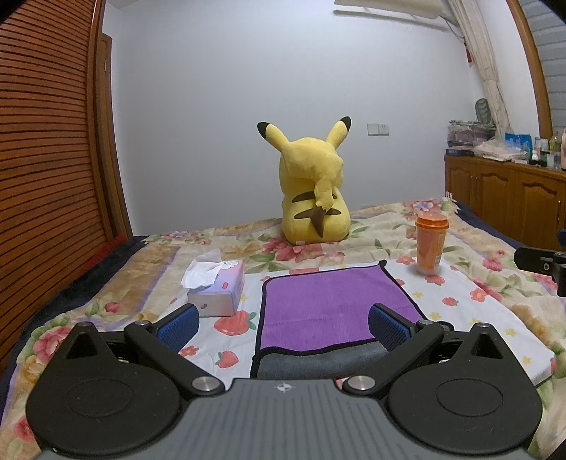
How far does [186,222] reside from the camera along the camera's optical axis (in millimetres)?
1896

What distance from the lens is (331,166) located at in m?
0.795

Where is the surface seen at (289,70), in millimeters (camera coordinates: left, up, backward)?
(-24, 1233, -1566)

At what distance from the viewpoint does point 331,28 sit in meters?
1.447

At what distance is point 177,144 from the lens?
1.697 meters

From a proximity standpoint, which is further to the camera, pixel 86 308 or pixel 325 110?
pixel 325 110

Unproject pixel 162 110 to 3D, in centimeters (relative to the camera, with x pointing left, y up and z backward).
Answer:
(90.8, 99.1, -159.6)

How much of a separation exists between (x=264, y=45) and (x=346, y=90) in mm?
683

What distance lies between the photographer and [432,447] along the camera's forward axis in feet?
0.113

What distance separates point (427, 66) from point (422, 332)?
2.331 metres

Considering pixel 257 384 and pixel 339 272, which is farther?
pixel 339 272

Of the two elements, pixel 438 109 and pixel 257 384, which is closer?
pixel 257 384

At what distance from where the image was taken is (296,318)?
1.520ft

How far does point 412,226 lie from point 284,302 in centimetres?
66.7

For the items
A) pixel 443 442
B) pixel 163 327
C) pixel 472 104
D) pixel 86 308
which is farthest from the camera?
pixel 472 104

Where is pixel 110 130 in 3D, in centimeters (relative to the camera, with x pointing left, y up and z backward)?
(133.2, 87.1, -152.9)

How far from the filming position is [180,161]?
173.9 centimetres

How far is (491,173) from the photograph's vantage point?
1.265 meters

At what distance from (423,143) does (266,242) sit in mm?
1607

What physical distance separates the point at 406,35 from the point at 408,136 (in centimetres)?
90.1

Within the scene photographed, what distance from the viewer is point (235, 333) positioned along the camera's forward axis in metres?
0.441

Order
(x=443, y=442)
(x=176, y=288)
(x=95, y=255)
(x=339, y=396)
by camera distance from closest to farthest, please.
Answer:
(x=443, y=442)
(x=339, y=396)
(x=176, y=288)
(x=95, y=255)

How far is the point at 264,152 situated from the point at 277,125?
0.703 ft
